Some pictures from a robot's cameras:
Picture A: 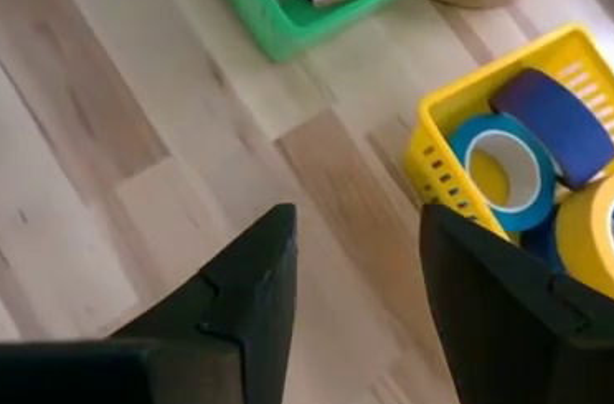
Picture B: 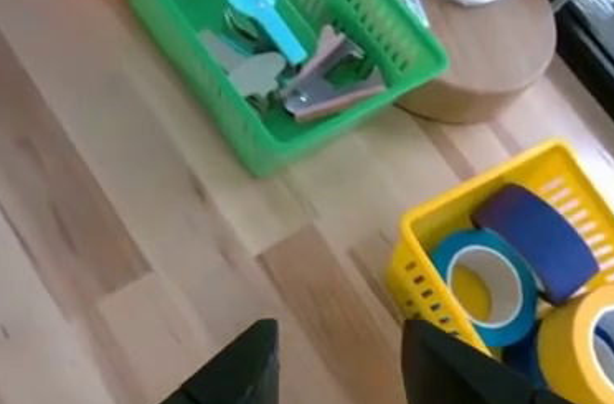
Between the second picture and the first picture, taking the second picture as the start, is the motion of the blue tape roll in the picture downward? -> no
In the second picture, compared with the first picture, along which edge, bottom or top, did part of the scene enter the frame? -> top
